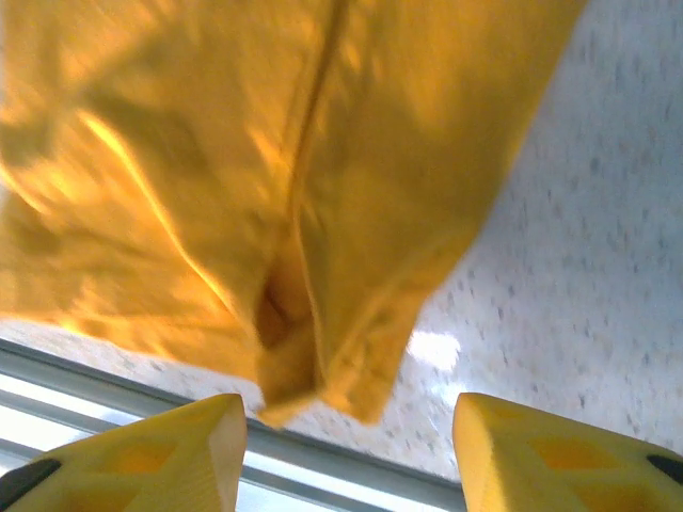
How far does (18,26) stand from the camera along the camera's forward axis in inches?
6.51

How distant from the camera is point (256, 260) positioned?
163 mm

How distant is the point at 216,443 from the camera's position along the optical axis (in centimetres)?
7.5

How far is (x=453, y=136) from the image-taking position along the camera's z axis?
0.15m

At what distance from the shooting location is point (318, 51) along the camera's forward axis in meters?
0.15

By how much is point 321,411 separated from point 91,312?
0.11m

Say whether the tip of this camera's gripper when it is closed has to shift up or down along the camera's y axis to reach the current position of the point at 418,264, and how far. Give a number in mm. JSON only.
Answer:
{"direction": "up", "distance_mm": 33}

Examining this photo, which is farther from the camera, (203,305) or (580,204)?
(203,305)

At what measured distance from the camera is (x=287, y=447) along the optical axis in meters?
0.20

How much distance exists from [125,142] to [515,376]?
18.6 cm

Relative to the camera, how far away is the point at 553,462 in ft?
0.24

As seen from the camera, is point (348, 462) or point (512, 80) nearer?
point (512, 80)

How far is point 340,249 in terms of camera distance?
0.16 metres

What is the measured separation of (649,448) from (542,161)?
4.68 inches

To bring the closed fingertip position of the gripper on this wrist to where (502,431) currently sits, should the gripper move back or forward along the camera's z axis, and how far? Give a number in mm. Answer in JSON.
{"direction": "back", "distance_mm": 22}

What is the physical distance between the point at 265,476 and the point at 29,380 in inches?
5.06

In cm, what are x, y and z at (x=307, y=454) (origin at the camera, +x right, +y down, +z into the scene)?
(-1.7, 9.5, 20.3)

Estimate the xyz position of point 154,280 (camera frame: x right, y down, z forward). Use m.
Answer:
(-0.082, 0.009, 0.181)

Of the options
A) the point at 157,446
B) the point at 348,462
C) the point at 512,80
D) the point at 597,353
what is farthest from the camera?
the point at 348,462

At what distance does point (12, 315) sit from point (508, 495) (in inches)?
7.87

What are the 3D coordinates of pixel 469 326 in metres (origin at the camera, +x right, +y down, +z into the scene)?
(0.054, 0.028, 0.178)

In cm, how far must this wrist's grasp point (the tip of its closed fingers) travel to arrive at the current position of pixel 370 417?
9.1

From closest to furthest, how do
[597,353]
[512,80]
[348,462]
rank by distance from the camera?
1. [512,80]
2. [597,353]
3. [348,462]

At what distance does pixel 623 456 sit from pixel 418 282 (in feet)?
0.35

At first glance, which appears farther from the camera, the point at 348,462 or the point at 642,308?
the point at 348,462

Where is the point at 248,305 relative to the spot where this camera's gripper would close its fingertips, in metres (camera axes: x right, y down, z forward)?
(-0.038, -0.017, 0.068)

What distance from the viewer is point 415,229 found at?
0.537 ft
